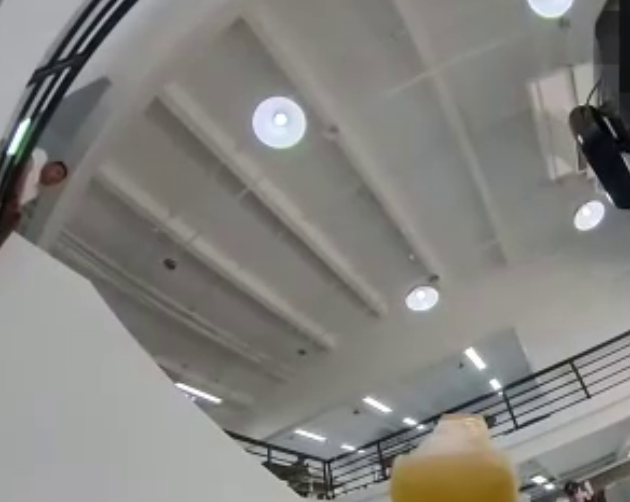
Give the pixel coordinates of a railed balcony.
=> (590, 380)
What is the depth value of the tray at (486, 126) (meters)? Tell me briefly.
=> This photo doesn't show any tray.
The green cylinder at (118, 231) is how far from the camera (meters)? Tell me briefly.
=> I don't see any green cylinder in this image.
